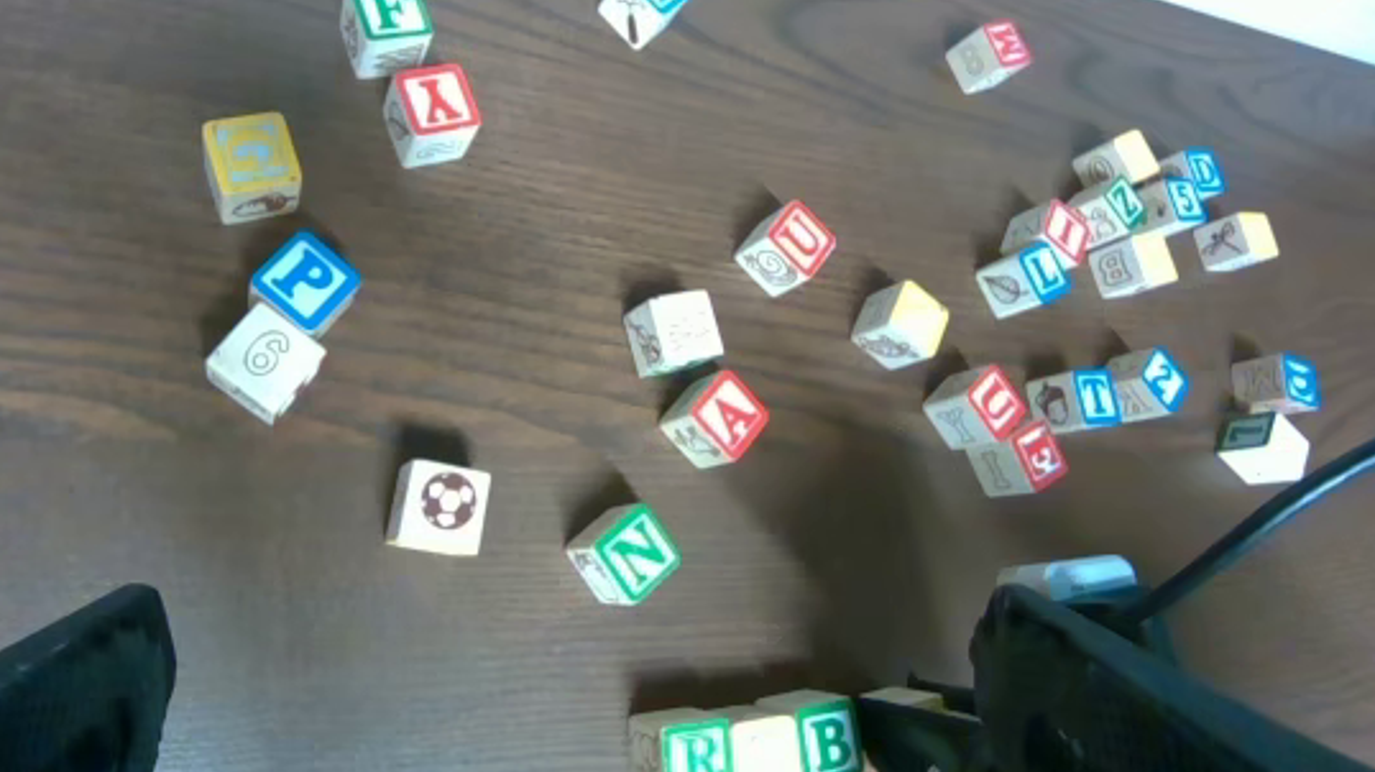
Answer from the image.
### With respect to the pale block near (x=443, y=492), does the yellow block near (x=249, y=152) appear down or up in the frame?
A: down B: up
B

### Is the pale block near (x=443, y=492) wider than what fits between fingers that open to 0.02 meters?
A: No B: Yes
B

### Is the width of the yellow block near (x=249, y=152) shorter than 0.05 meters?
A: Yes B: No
A

